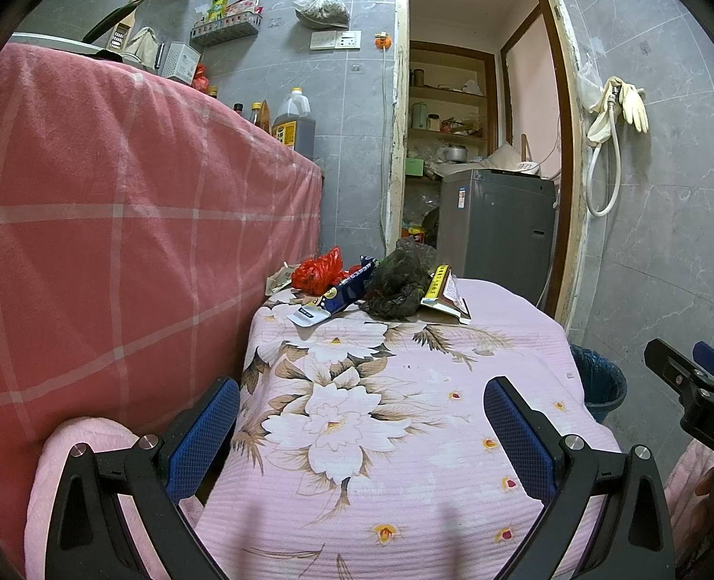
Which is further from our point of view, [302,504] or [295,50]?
[295,50]

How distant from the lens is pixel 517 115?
151.2 cm

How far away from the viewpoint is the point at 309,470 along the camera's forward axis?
149mm

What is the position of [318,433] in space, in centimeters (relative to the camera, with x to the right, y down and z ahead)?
(-2.7, 9.7, 18.0)

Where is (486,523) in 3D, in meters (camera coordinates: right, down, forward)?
(0.071, 0.128, 0.109)

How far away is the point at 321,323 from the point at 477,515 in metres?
0.263

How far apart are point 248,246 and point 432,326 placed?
10.31 inches

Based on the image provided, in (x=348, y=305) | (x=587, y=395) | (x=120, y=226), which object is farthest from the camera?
(x=587, y=395)

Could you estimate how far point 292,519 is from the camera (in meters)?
0.116

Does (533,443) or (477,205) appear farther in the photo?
(477,205)

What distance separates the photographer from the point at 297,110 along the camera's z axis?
684 millimetres

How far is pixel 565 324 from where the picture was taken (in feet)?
3.037

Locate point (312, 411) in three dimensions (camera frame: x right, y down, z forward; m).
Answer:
(-0.033, 0.090, 0.201)

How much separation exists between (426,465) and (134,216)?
0.861ft

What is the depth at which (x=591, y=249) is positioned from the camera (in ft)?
2.714

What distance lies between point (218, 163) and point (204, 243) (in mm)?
86

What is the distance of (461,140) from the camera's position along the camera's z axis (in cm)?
192.5

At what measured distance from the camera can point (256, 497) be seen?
126mm

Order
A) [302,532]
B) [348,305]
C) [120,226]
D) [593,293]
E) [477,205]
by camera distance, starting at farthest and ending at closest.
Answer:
[477,205] → [593,293] → [348,305] → [120,226] → [302,532]

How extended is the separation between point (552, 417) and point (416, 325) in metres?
0.191

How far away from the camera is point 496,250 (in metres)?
1.239

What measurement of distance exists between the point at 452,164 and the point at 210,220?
201.8 centimetres

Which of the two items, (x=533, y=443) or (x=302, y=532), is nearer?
(x=533, y=443)
